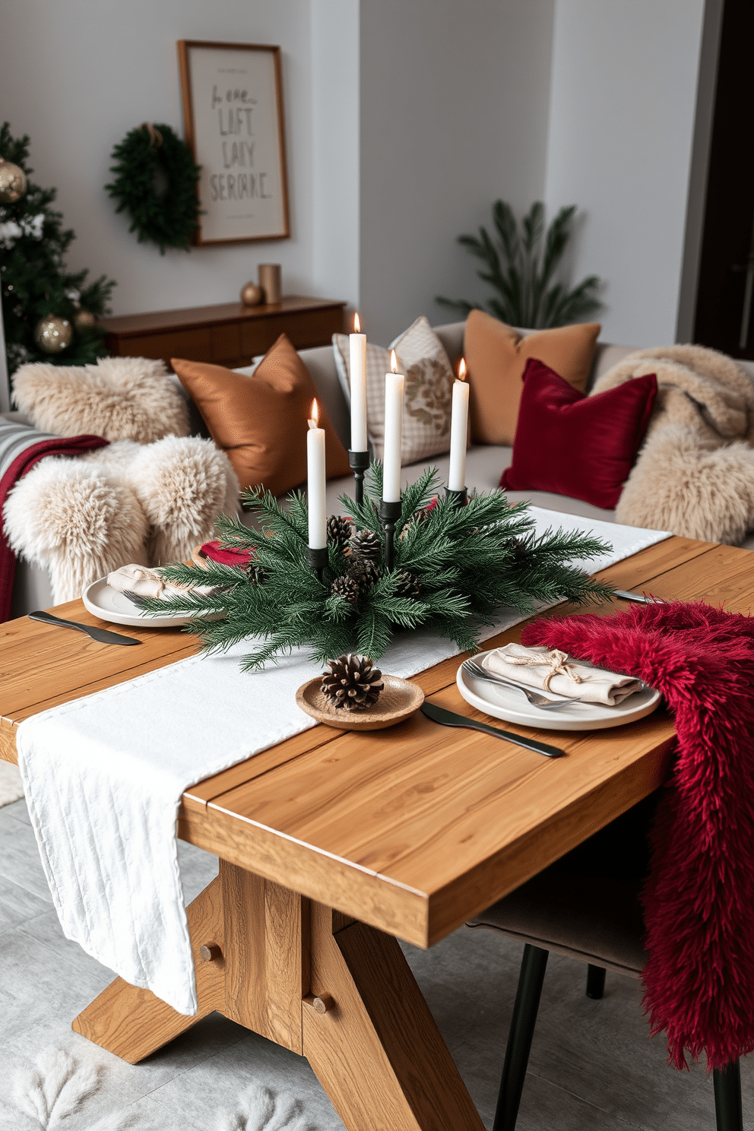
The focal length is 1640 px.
Query: distance camera the white dinner plate located at (551, 720)
[m]
Result: 2.20 m
Query: I'm about to grab the red velvet throw pillow located at (578, 437). How wide is it? [m]
Result: 0.41 m
Query: What is the maximum extent of the camel leather throw pillow located at (264, 417)? [m]
Result: 0.49 m
Query: Work out how far the camel leather throw pillow located at (264, 417) is from the camera's viewpoint. [m]
Result: 3.99 m
Query: How distant is the white dinner plate located at (551, 720) from the fluffy white throw pillow located at (102, 398)? [m]
Result: 2.03 m
